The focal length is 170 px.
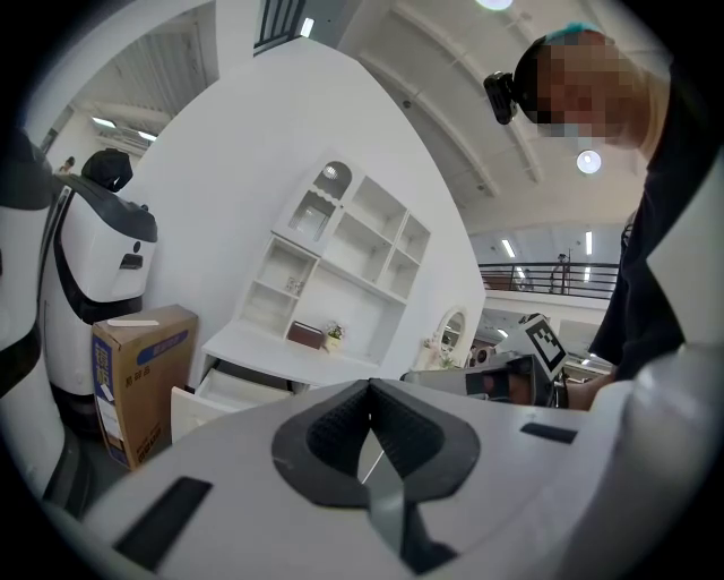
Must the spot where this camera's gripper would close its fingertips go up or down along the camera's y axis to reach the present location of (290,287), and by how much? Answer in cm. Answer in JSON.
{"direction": "up", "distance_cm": 8.5}

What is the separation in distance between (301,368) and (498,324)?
223.53 inches

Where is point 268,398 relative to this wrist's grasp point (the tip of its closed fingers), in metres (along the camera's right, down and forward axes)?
(-0.399, 0.374, 0.465)

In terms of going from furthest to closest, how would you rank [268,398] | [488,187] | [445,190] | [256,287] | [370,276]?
1. [488,187]
2. [445,190]
3. [370,276]
4. [256,287]
5. [268,398]

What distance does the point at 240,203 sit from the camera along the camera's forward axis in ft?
2.832

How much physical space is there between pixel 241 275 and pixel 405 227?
127.7 cm

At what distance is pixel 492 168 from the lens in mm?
3811

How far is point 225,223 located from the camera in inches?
32.94

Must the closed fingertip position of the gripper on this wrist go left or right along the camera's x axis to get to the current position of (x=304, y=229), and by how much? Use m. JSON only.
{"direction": "left", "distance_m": 0.339}

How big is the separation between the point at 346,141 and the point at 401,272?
1.215 m

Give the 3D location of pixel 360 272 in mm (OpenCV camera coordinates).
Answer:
(-37, -156, 1288)

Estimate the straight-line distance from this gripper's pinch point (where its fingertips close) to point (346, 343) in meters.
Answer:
1.210

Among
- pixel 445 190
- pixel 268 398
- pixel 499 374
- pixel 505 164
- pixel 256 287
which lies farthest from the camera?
pixel 505 164

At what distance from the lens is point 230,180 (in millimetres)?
810

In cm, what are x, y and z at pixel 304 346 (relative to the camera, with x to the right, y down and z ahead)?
(-35.8, 31.6, 96.0)

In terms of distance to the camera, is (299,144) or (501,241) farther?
(501,241)

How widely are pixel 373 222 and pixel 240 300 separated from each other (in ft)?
3.581

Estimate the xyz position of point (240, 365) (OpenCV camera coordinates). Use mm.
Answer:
(-413, 240, 468)

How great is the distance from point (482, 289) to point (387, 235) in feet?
6.301

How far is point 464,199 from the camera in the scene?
4.741 metres

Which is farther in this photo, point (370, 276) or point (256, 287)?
point (370, 276)

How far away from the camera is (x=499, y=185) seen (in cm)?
411.3

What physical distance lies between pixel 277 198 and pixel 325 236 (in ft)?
1.543

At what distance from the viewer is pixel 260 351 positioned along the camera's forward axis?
61.5cm

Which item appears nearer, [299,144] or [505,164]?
[299,144]

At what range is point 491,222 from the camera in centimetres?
432.3

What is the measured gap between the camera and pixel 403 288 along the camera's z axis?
1313 mm
